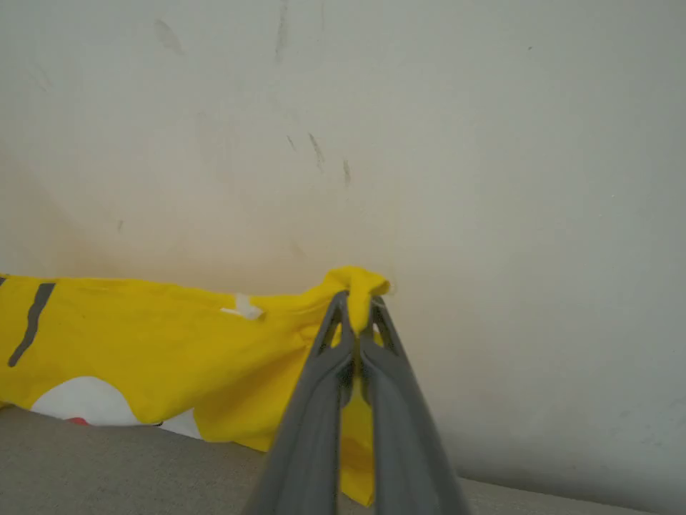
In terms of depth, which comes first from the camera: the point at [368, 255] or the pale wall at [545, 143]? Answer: the pale wall at [545, 143]
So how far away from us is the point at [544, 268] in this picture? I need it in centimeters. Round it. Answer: 21 cm
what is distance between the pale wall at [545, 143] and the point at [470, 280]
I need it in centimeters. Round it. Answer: 9 cm
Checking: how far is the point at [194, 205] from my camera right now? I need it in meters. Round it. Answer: 0.24 m
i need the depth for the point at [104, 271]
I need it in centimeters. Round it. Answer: 31 cm
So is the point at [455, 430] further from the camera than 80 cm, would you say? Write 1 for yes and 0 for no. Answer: 0
